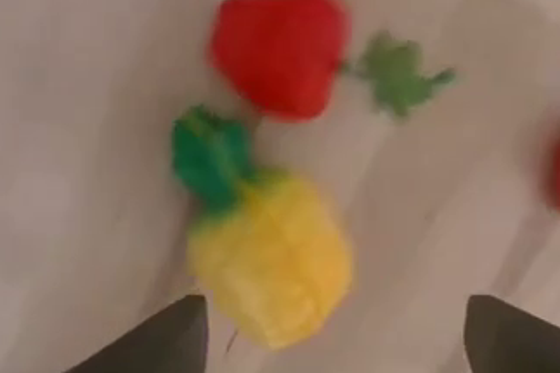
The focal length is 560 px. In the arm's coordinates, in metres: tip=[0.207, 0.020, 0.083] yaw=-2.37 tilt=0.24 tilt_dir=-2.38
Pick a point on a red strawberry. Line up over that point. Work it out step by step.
Red strawberry: at (283, 23)
Spot straight below the gripper: (275, 202)
Error right in the image: about 0.005 m
Error up in the image: about 0.051 m
Image right, in the arm's axes = (cos(yaw), sin(yaw)) = (cos(-2.37), sin(-2.37)) = (-0.717, -0.697)
Image up, in the arm's axes = (-sin(yaw), cos(yaw)) = (0.697, -0.717)
Move = error right * image right + error up * image up = 0.005 * (-0.717, -0.697) + 0.051 * (0.697, -0.717) = (0.032, -0.040) m
New position = tip + move = (0.207, 0.020) + (0.032, -0.040) = (0.239, -0.020) m
Distance to move = sqrt(0.032^2 + (-0.040)^2) = 0.051 m
Already lined up (within 0.02 m)? 0.051 >= 0.02, so no
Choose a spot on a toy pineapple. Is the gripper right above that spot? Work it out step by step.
Toy pineapple: at (267, 242)
Spot straight below the gripper: (275, 202)
Error right in the image: about -0.004 m
Error up in the image: about -0.010 m
Image right, in the arm's axes = (cos(yaw), sin(yaw)) = (cos(-2.37), sin(-2.37)) = (-0.717, -0.697)
Image up, in the arm's axes = (-sin(yaw), cos(yaw)) = (0.697, -0.717)
Move = error right * image right + error up * image up = -0.004 * (-0.717, -0.697) + (-0.010) * (0.697, -0.717) = (-0.004, 0.010) m
New position = tip + move = (0.207, 0.020) + (-0.004, 0.010) = (0.203, 0.030) m
Distance to move = sqrt((-0.004)^2 + 0.010^2) = 0.011 m
Lined up (within 0.02 m)? 0.011 < 0.02, so yes
